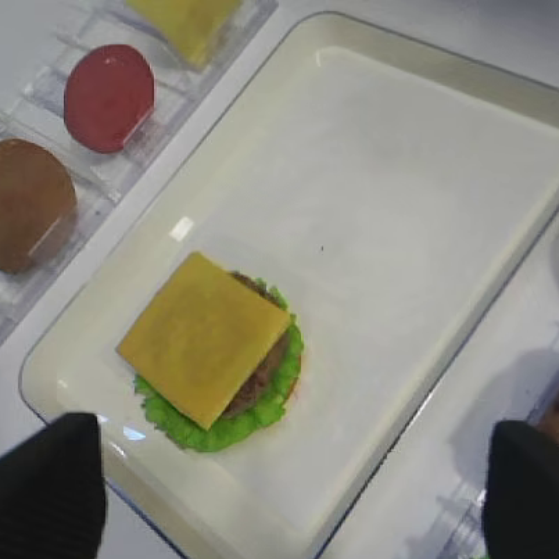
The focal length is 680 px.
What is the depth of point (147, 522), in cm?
40.3
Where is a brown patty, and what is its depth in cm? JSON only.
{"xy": [10, 193], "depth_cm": 48.4}
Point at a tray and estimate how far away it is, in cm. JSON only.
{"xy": [343, 183], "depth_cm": 48.6}
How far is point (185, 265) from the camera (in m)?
0.44
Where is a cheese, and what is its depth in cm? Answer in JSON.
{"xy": [204, 333], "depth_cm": 41.3}
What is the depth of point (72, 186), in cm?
52.6
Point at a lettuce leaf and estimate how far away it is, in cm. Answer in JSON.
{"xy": [228, 430], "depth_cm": 40.6}
